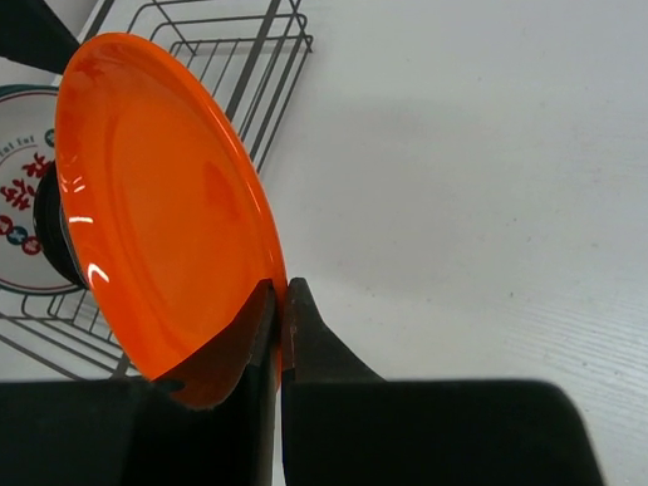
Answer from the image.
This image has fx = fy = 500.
> Let me check the distance from point (91, 337) to point (399, 8). [cm]
Roughly 47.0 cm.
> Point (91, 337) or point (548, 237), which one's closer?
Point (548, 237).
> Does point (456, 119) or point (399, 8) sit farther from the camera?
Point (399, 8).
> Give me the range from the camera to point (398, 127). [cm]
Roughly 45.2 cm.
> the depth at point (442, 172) (cm)?
Roughly 41.8 cm.
> Give the depth of point (513, 40) relative to the camera. [cm]
Roughly 43.5 cm.
